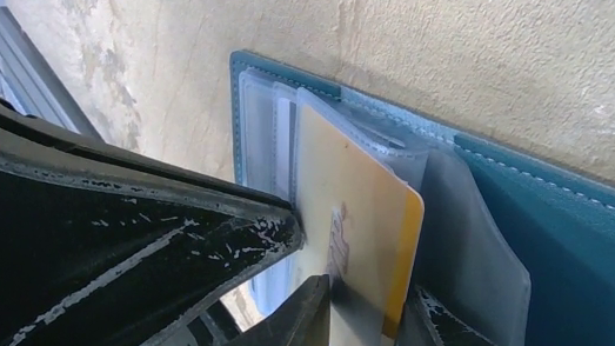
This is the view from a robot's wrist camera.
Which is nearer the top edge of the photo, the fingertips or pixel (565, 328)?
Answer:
the fingertips
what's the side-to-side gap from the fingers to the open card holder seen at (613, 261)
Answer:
right 5.1 cm
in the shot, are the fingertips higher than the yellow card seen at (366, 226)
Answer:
no
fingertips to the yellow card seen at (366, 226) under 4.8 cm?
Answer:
yes
